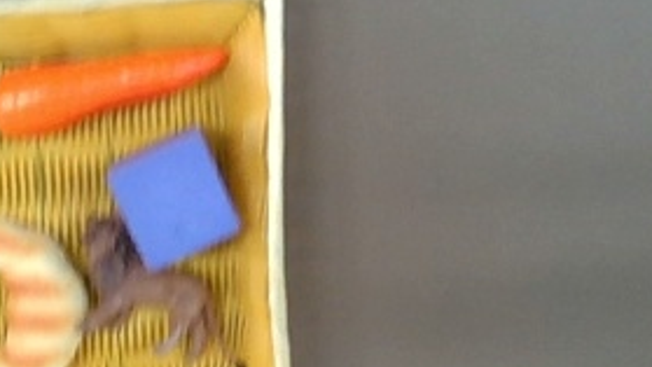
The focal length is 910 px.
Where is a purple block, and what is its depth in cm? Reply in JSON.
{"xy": [171, 192], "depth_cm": 52.0}
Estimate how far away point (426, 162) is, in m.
0.58
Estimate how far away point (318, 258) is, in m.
0.59
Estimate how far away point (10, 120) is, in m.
0.53
